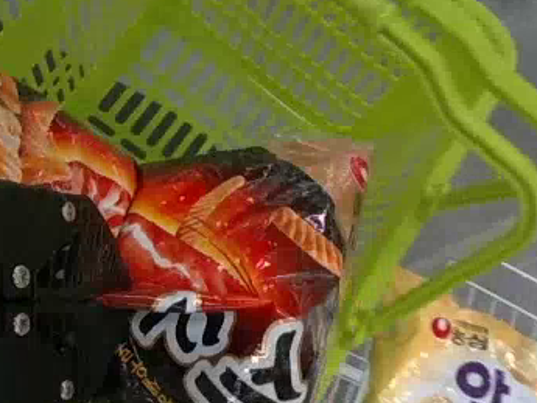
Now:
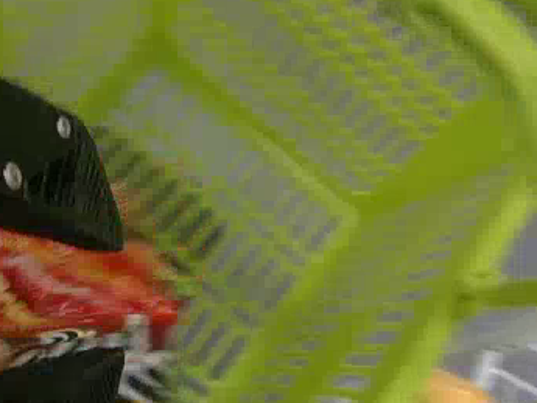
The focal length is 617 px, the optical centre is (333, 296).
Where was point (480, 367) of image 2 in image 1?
hidden
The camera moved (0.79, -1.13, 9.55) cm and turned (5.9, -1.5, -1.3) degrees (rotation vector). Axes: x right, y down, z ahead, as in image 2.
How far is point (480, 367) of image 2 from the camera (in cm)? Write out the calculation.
Same point in image 1: hidden, so can't triangulate
Depth by eye ≈ 43.8 cm
